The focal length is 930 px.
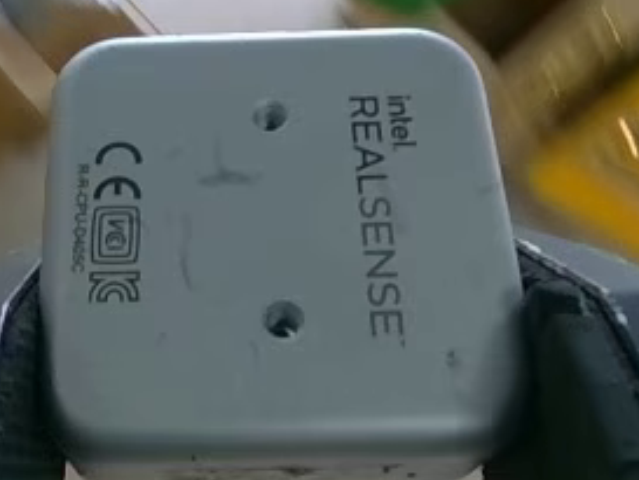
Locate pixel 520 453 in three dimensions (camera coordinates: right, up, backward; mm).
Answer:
(17, -18, -84)

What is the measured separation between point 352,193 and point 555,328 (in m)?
0.022

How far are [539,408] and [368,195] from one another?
0.078ft

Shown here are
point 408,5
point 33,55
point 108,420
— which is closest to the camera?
point 108,420

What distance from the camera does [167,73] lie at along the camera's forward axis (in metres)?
0.093

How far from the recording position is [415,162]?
0.294 feet

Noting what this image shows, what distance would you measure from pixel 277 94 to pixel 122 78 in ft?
0.052

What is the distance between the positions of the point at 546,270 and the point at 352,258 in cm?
1.8

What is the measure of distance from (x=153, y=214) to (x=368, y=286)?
21 mm

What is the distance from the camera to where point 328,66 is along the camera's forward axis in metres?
0.094

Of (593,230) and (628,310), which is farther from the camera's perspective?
(593,230)

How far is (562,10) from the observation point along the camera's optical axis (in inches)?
13.24

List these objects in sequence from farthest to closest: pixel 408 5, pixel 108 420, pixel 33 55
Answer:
pixel 408 5, pixel 33 55, pixel 108 420

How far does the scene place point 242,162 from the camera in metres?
0.088

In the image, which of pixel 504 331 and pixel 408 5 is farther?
pixel 408 5

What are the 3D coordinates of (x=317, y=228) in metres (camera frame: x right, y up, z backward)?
(0.000, 0.001, -0.086)

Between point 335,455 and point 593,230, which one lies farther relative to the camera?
point 593,230

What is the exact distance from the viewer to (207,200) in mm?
86

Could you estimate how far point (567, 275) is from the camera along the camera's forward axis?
0.085 meters

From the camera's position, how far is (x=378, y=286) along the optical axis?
8.4 cm

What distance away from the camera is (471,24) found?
1.112 ft

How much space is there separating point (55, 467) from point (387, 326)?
0.107ft

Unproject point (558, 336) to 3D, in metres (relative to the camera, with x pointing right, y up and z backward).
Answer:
(0.019, -0.008, -0.077)
